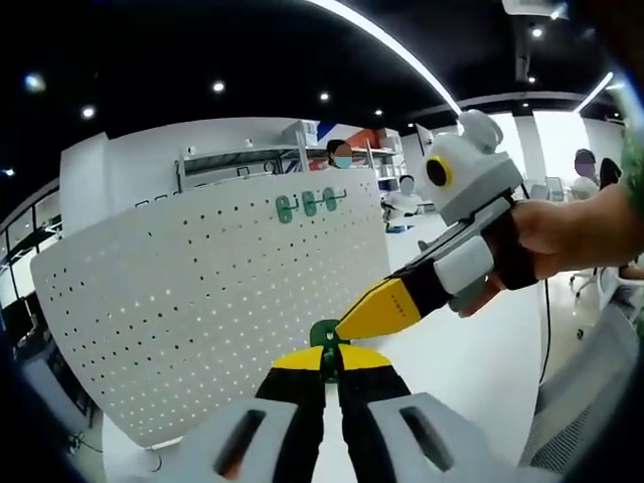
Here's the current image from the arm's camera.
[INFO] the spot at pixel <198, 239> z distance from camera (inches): 9.6
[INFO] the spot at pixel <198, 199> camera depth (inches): 9.4
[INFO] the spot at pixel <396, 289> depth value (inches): 4.1
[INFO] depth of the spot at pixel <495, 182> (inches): 4.0
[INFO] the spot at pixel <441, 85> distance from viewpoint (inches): 87.7
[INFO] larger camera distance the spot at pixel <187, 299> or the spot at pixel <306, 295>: spot at pixel <306, 295>
